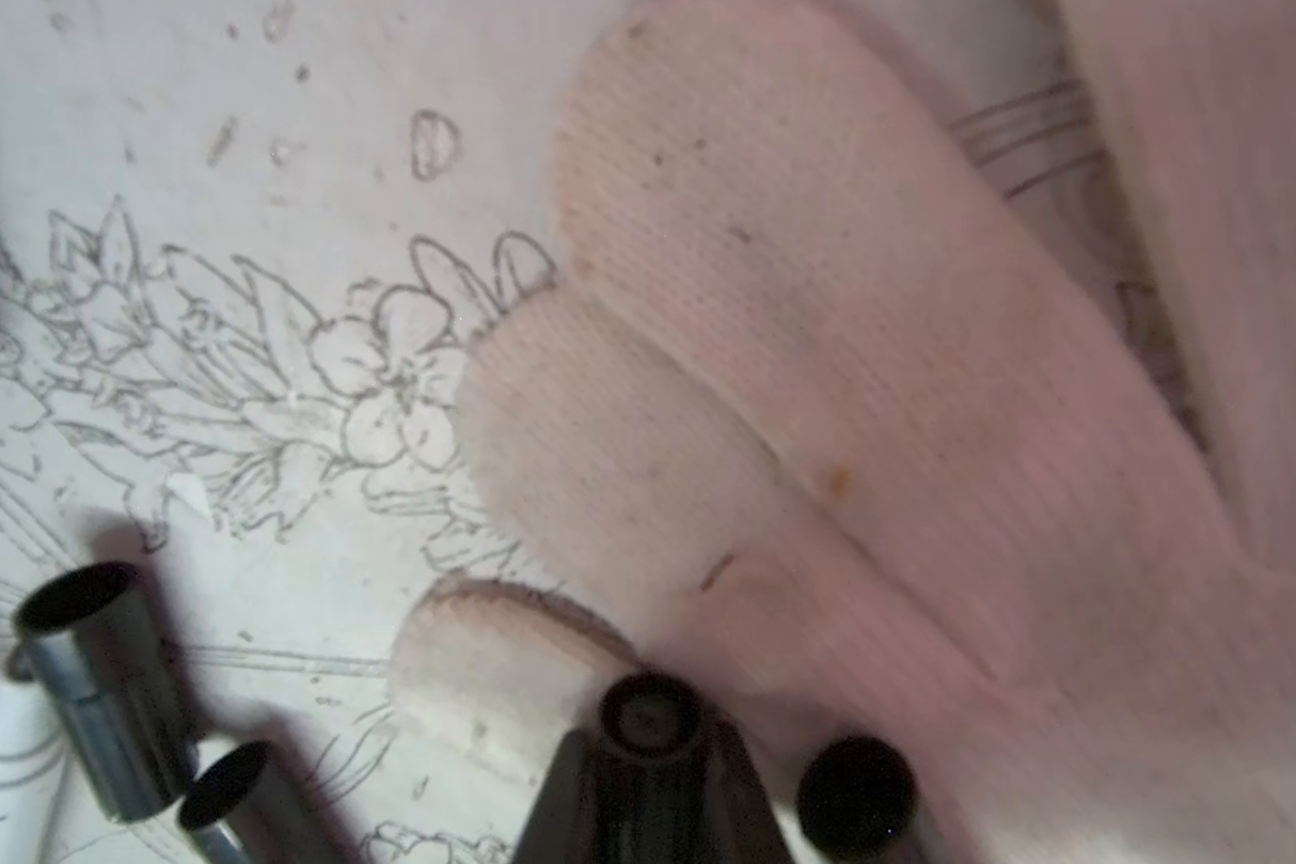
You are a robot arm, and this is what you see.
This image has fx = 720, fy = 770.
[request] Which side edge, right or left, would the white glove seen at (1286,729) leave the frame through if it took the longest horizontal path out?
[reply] left
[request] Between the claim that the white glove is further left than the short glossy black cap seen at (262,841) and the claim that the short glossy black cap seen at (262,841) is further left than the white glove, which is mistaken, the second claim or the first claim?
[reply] the first claim
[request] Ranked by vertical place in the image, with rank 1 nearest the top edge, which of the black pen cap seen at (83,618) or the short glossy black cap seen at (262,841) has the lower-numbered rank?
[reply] the black pen cap
